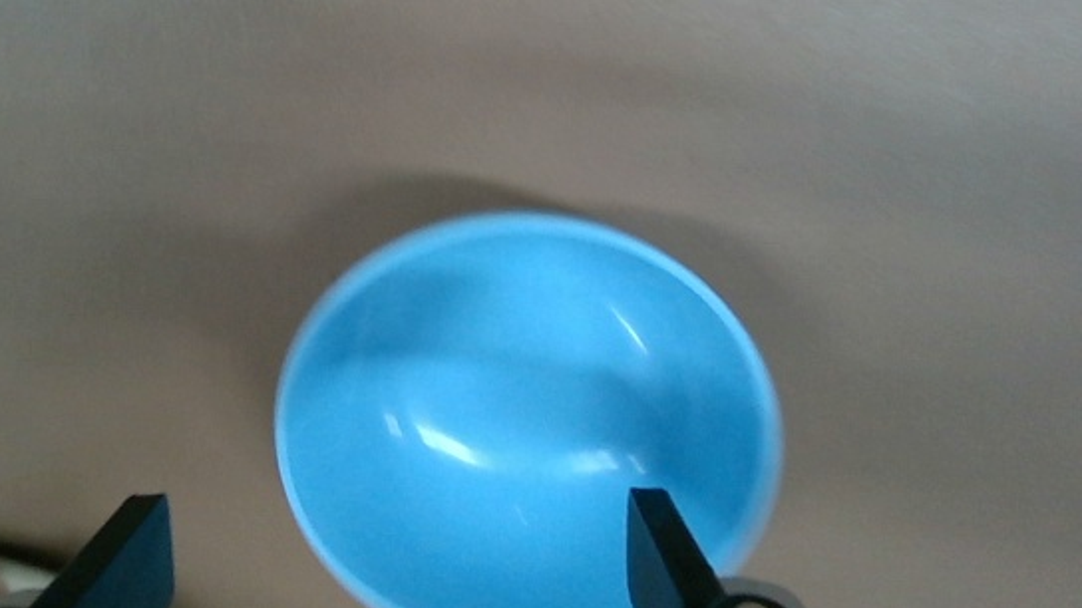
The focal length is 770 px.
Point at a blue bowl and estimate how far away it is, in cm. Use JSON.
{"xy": [524, 426], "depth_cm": 26.1}
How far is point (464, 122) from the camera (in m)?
0.239
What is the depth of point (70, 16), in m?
0.238
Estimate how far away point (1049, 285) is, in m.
0.239
